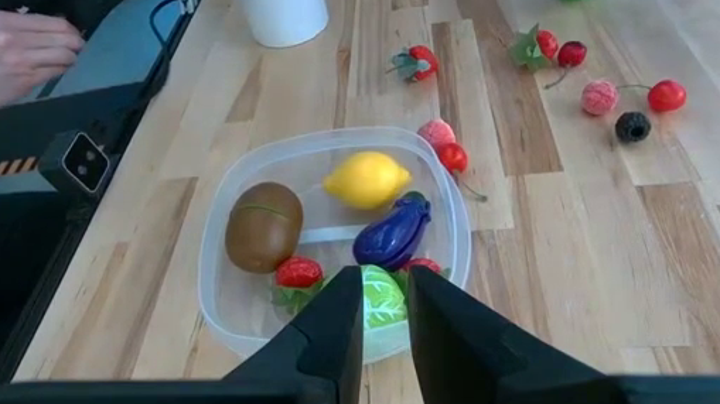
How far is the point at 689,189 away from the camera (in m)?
0.324

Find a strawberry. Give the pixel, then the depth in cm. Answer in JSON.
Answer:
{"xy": [420, 60], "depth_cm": 43.3}

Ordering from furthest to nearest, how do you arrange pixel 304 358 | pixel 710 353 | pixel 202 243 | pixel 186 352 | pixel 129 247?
pixel 129 247 > pixel 202 243 > pixel 186 352 > pixel 710 353 > pixel 304 358

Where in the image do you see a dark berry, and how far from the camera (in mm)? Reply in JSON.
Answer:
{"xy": [631, 126], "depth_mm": 349}

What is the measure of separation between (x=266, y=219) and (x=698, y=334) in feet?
0.873

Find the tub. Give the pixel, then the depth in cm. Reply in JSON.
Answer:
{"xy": [222, 310], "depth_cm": 32.5}

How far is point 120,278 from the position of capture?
1.174 feet

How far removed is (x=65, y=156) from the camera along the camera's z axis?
38.5 centimetres

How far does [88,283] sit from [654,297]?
40.3cm

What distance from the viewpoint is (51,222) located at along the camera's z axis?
44.9 centimetres

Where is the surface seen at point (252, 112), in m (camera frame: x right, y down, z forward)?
(-0.109, -0.091, 0.465)

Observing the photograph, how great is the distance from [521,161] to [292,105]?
0.741ft

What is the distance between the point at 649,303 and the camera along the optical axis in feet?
0.917

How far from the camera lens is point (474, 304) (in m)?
0.084

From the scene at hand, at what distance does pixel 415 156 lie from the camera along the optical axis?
13.50 inches

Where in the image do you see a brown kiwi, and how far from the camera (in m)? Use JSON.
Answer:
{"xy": [266, 226], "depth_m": 0.306}

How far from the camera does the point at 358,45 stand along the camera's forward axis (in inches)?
19.98

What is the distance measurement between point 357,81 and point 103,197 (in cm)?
26.7

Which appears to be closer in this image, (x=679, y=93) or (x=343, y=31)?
(x=679, y=93)

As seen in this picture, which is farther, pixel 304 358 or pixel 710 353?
pixel 710 353

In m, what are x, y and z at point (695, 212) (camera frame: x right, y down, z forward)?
(0.225, 0.007, 0.313)
